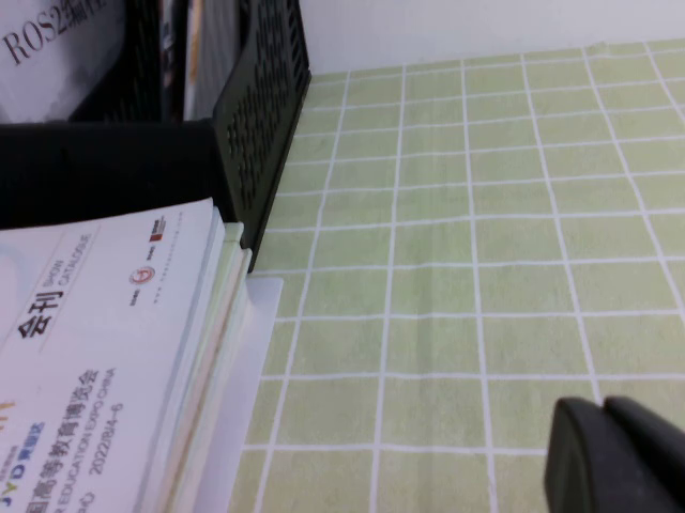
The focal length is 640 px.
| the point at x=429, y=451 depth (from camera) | 29.5 cm. |
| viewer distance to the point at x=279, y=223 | 43.5 cm. |
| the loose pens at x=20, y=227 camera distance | No loose pens in view. |
